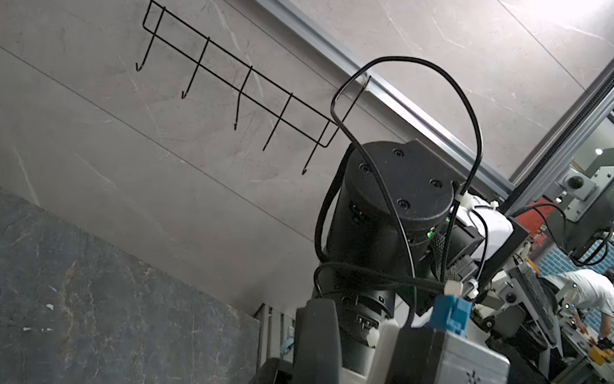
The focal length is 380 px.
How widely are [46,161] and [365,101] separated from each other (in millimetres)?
576

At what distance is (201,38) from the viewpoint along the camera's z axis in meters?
0.649

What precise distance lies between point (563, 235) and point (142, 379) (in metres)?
0.722

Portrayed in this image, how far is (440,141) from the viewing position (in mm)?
695

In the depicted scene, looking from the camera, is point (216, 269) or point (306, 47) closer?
point (306, 47)

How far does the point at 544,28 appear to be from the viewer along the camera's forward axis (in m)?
0.669

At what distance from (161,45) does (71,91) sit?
0.172 metres

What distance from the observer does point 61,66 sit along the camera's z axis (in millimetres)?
657

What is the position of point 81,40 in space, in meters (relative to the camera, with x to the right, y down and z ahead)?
(-0.359, -0.221, 0.647)

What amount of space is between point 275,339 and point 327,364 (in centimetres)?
71.2

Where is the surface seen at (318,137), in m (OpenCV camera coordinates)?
(0.021, -0.089, 0.705)

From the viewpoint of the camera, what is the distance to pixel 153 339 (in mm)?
572

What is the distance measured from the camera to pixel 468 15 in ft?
2.160

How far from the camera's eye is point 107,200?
2.400 feet

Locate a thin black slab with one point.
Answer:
(317, 362)

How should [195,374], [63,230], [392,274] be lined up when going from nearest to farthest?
[392,274] < [195,374] < [63,230]

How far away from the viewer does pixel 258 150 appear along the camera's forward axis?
714mm

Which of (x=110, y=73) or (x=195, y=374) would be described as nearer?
(x=195, y=374)
